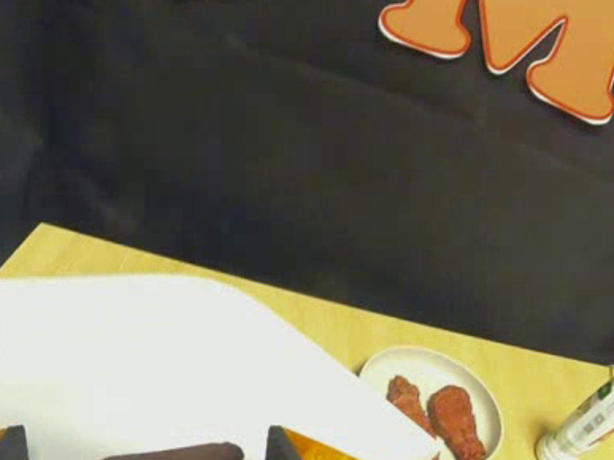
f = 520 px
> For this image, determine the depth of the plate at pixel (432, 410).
22.3 in
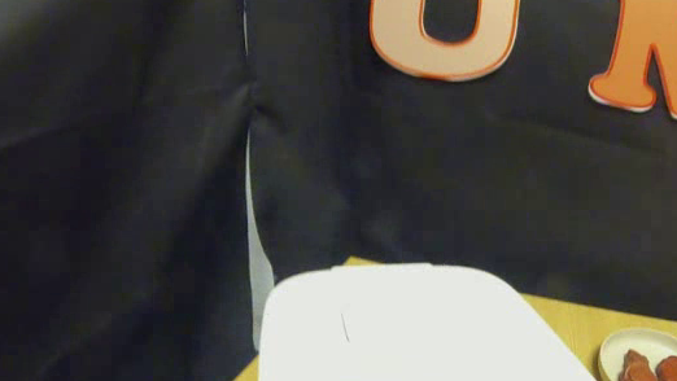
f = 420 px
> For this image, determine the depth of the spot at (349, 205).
39.7 in
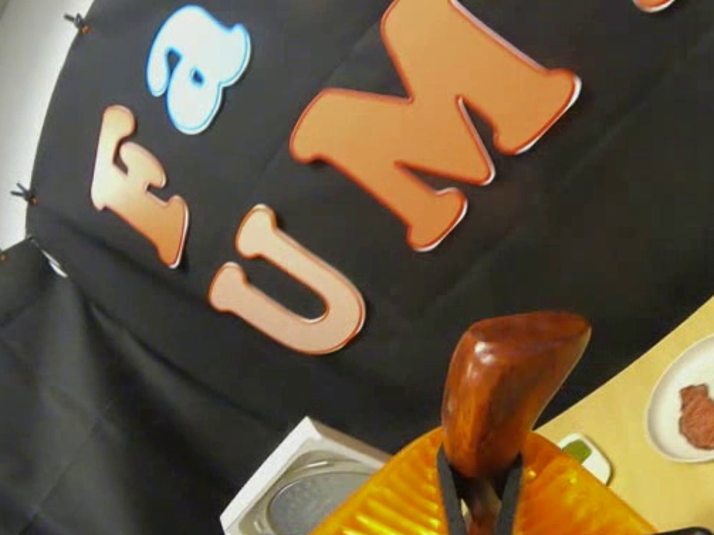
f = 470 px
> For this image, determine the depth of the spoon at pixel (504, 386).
3.3 in
